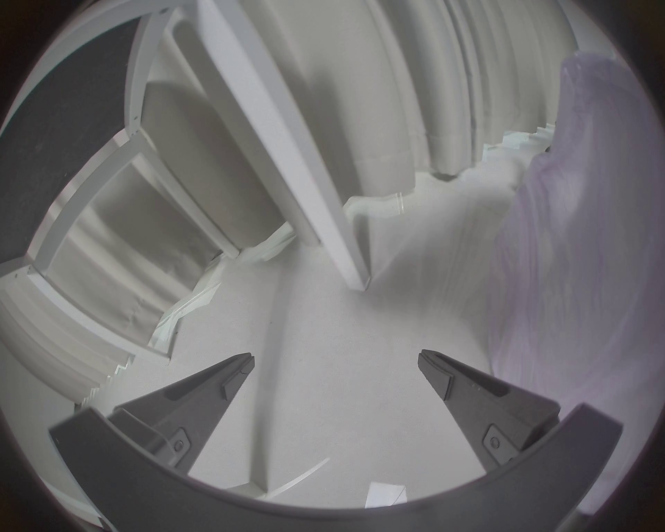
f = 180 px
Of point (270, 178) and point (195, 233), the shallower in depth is point (270, 178).
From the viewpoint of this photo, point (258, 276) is 36.9 cm away.
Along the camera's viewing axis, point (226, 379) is 6.5 cm out.
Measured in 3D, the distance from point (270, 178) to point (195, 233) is 31.4 cm.
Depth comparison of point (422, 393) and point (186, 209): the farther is point (186, 209).
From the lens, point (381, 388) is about 17.0 cm away.
